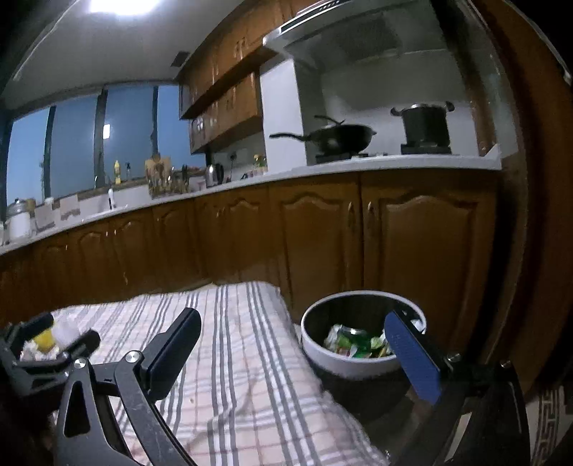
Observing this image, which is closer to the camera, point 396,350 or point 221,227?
point 396,350

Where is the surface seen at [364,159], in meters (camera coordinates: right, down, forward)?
(0.225, -0.265, 0.611)

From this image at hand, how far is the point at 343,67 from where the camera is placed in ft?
3.42

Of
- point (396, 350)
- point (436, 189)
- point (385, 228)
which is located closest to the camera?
point (396, 350)

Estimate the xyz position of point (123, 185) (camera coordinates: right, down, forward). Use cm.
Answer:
(-142.5, -51.6, 142.2)

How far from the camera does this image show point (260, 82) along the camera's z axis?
1165mm

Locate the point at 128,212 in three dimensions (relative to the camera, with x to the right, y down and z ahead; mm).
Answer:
(-1079, -224, 1160)

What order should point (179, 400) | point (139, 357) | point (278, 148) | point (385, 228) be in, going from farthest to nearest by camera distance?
point (278, 148), point (385, 228), point (179, 400), point (139, 357)

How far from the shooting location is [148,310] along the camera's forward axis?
18.47 inches

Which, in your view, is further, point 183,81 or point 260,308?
point 183,81

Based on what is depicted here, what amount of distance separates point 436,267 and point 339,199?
39.5cm

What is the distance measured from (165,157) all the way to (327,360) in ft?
6.63

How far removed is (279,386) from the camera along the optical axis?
228 millimetres

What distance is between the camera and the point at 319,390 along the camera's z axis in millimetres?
227

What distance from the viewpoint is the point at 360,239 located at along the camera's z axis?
722 millimetres

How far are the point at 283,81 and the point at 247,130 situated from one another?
57.1 centimetres

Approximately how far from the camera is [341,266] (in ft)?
2.65

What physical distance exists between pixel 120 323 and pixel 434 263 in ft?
2.93

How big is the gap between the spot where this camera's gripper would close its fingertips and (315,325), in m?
0.26

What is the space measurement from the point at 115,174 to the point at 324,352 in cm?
207.6

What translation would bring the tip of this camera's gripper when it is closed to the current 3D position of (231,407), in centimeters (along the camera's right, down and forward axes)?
(-7.1, 15.3, 7.3)

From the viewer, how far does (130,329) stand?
1.273 ft

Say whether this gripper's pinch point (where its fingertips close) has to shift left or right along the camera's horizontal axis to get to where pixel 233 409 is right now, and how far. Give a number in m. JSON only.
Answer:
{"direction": "left", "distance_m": 0.067}

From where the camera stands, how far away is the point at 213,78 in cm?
125.3

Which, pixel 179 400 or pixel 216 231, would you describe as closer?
pixel 179 400

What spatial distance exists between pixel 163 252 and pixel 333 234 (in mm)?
1209

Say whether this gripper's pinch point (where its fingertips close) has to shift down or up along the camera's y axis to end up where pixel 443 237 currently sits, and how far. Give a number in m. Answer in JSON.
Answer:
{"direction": "up", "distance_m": 0.063}
